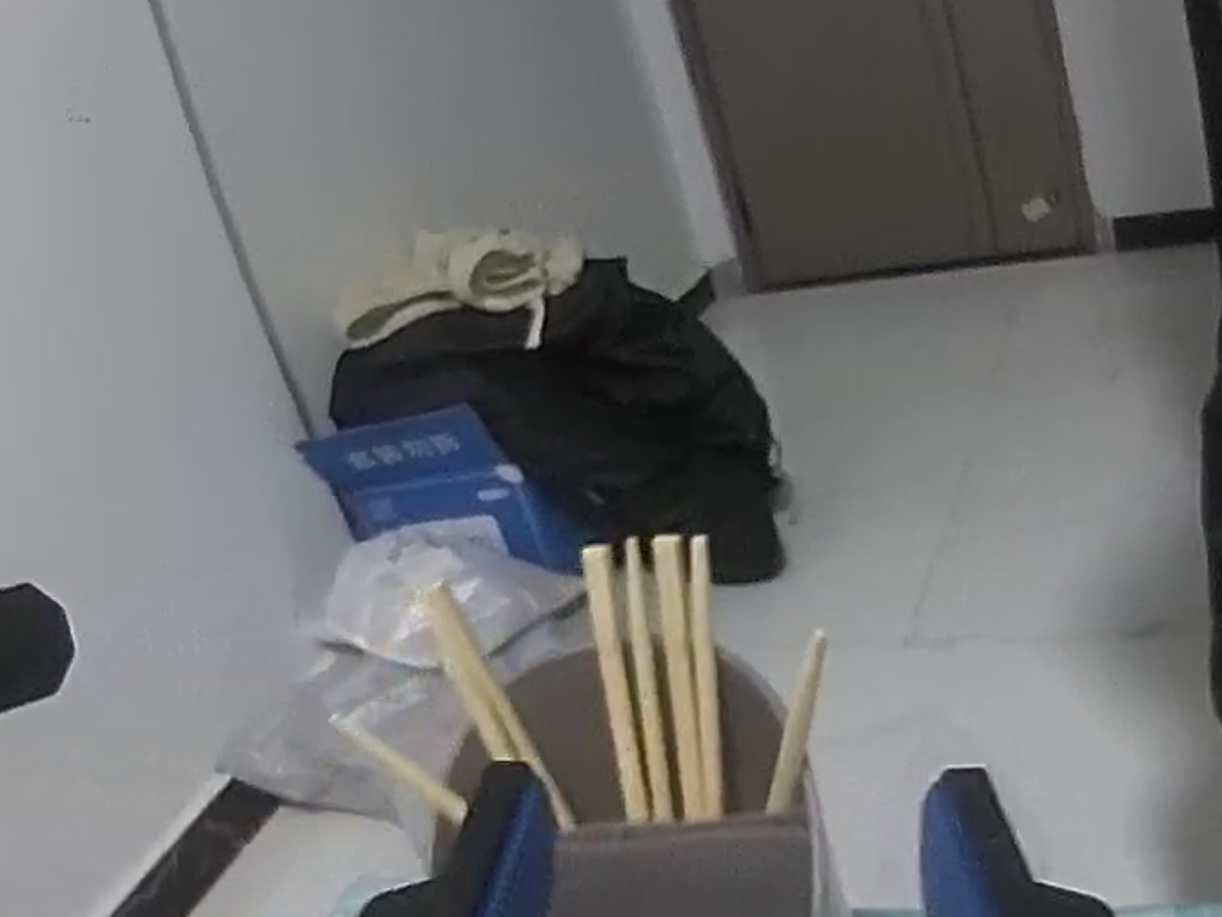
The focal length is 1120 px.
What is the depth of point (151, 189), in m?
1.187
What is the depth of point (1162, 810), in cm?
96.1
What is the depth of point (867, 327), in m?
2.326
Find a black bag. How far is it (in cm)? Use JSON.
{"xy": [627, 414], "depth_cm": 140.8}
